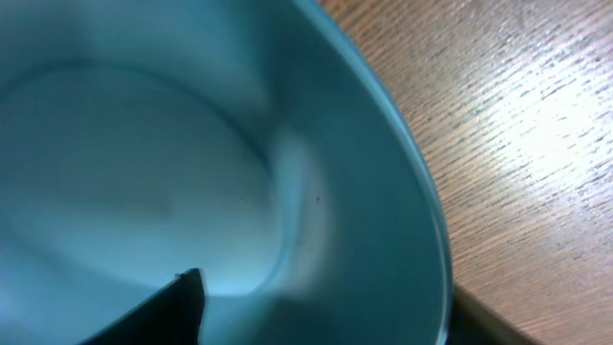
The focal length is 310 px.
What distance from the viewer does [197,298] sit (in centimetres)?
8.9

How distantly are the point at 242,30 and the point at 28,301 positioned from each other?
15.3cm

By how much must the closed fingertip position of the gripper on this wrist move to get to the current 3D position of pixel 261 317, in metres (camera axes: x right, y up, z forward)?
(-0.018, -0.027, 0.037)

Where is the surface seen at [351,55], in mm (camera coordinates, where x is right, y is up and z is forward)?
(13, 32, 85)

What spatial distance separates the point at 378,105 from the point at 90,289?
143mm

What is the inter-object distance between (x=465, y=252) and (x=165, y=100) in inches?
4.78

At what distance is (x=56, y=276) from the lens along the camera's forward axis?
0.433 ft

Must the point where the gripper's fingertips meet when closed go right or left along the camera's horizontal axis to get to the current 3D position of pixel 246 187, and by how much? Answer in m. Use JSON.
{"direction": "left", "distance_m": 0.020}

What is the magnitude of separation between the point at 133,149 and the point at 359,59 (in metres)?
0.079

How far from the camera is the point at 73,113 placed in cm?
9.9

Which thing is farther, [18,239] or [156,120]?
[18,239]

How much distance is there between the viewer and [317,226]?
10.9 cm

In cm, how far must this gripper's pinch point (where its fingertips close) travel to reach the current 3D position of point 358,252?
2.3

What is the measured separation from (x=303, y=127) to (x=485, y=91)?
0.055 meters

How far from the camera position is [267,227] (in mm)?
115

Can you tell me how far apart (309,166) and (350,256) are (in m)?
0.035

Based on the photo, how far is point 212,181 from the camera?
0.108 meters

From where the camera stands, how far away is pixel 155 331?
65 mm

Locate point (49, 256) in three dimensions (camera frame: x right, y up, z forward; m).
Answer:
(-0.106, -0.035, 0.128)

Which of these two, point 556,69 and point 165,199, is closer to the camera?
point 556,69

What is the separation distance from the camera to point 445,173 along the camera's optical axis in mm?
105

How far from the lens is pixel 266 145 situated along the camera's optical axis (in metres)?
0.100

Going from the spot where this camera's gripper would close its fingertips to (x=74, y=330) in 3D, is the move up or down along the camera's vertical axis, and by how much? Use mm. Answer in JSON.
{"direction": "down", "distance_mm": 39}

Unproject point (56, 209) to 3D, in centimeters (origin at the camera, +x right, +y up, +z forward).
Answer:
(-9.4, -1.5, 11.7)
